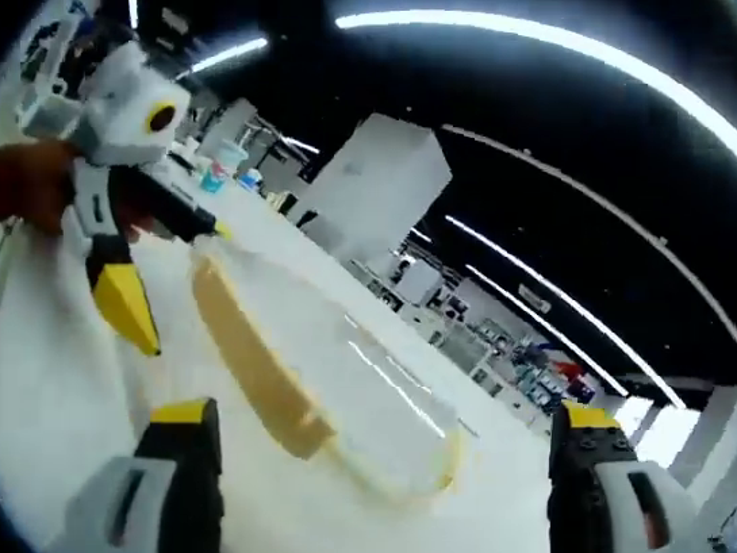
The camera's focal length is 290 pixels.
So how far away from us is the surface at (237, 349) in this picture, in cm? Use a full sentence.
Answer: The distance from the camera to the surface at (237, 349) is 10.9 cm.
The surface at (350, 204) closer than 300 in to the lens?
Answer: yes
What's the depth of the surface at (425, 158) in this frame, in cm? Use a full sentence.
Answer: From the viewpoint of this photo, the surface at (425, 158) is 324.8 cm away.
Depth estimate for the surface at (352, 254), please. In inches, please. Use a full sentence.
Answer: The surface at (352, 254) is at a depth of 125.2 in.
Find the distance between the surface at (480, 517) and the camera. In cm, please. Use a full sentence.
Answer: The camera is separated from the surface at (480, 517) by 18.5 cm.
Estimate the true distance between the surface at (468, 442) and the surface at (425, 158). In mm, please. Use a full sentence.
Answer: The Euclidean distance from the surface at (468, 442) to the surface at (425, 158) measures 3393 mm.
